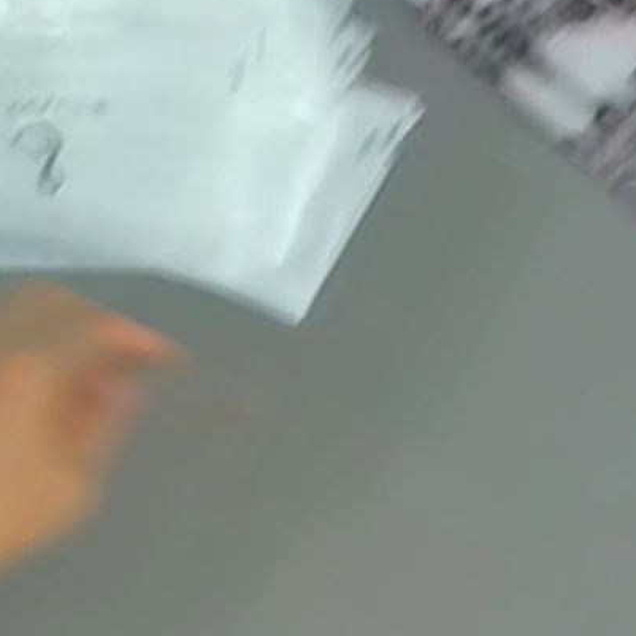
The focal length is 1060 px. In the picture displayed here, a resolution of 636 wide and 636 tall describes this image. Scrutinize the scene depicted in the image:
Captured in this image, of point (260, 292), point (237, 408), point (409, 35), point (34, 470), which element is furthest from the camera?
point (409, 35)

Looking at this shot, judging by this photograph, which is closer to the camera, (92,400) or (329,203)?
(92,400)

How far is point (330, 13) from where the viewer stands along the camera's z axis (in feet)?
2.229

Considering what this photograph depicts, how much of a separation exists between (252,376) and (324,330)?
5.0 centimetres

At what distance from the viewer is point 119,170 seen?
570 mm

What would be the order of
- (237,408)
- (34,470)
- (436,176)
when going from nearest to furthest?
(34,470) < (237,408) < (436,176)

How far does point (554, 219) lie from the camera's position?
0.589 metres

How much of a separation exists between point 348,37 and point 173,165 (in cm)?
15.8

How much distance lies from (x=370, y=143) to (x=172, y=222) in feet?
0.419

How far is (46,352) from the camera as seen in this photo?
39.6 centimetres

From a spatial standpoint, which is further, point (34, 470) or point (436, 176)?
point (436, 176)

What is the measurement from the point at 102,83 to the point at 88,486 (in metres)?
0.287

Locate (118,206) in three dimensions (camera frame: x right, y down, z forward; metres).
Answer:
(-0.106, -0.059, 0.559)

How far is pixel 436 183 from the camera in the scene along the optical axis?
600 millimetres

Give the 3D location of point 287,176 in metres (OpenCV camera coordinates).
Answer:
(-0.017, -0.077, 0.588)

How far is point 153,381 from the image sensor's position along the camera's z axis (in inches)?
16.66

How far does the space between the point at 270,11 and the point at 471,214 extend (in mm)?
194

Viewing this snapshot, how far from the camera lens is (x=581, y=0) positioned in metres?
0.676

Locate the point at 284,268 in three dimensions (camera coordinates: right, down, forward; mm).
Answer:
(-18, -25, 556)

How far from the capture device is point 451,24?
679mm

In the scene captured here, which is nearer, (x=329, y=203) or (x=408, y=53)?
(x=329, y=203)

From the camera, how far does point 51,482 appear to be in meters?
0.390

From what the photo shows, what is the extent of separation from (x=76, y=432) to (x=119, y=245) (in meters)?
0.175
